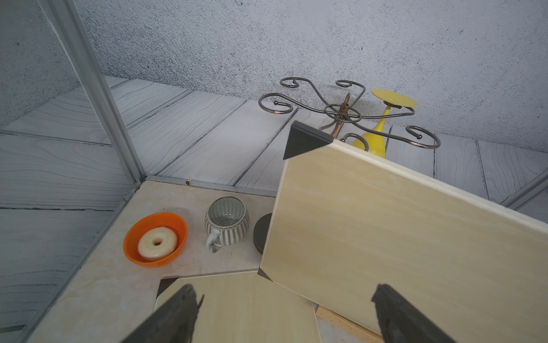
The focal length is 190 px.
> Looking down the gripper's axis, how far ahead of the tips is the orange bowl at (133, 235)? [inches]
Around 9.1 inches to go.
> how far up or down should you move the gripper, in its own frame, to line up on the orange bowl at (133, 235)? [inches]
It's 6.7 inches down.
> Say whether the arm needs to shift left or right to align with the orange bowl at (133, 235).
Left, that's it.
